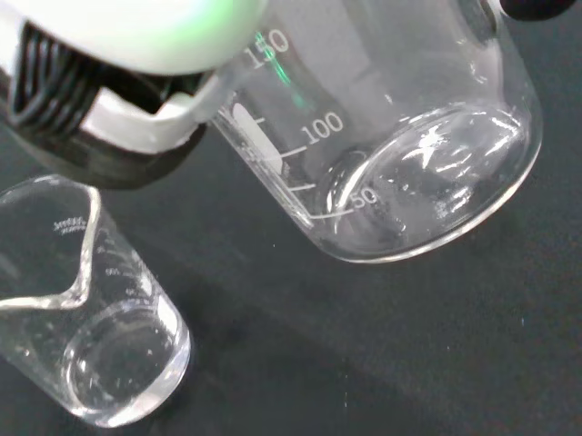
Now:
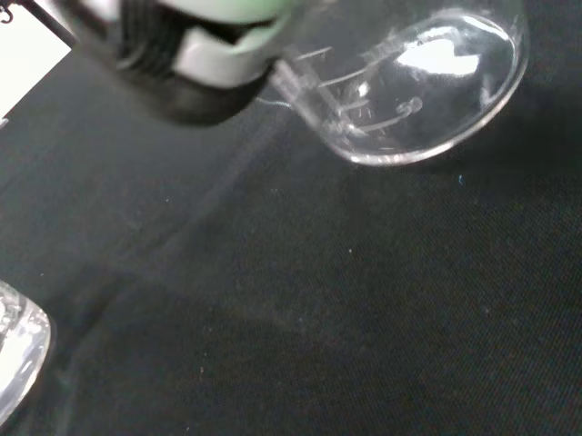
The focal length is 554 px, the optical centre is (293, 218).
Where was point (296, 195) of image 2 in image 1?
[405, 282]
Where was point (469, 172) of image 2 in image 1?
[538, 313]
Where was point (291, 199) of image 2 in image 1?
[401, 284]
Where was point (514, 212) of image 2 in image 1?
[567, 352]
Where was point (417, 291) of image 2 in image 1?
[507, 386]
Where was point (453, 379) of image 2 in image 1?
out of view
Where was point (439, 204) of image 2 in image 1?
[518, 330]
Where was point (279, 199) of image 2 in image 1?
[390, 280]
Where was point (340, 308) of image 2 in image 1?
[453, 382]
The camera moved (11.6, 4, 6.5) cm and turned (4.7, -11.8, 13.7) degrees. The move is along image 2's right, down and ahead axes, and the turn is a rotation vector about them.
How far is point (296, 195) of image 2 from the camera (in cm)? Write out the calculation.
Same point in image 1: (405, 282)
Lens distortion: small
Corrected for the turn = (405, 282) rotated by (-4.7, 11.8, -13.7) degrees = (551, 289)
Shift in x = 551 - 296 = 255 px
Pixels from centre = 551 - 293 = 258 px
Depth = (focal length * move right - pixels from centre * move ahead) / shift = (554 * 11.6 - 258 * 6.5) / 255 = (6426.4 - 1677) / 255 = 4749.4 / 255 = 18.6 cm
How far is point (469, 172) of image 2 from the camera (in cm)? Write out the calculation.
Same point in image 1: (538, 313)
Lens distortion: small
Corrected for the turn = (538, 313) rotated by (-4.7, 11.8, -13.7) degrees = (719, 291)
Shift in x = 719 - 469 = 250 px
Pixels from centre = 719 - 293 = 426 px
Depth = (focal length * move right - pixels from centre * move ahead) / shift = (554 * 11.6 - 426 * 6.5) / 250 = (6426.4 - 2769) / 250 = 3657.4 / 250 = 14.6 cm
